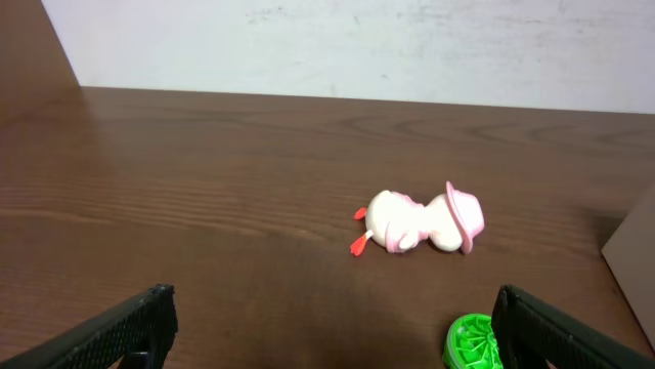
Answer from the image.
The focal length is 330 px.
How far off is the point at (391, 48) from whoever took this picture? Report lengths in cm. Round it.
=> The camera is 53 centimeters from the point at (391, 48).
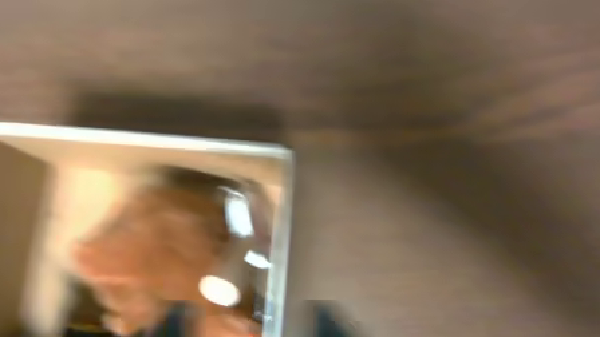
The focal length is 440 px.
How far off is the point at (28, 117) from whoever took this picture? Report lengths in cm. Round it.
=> The camera is 33 centimeters from the point at (28, 117).
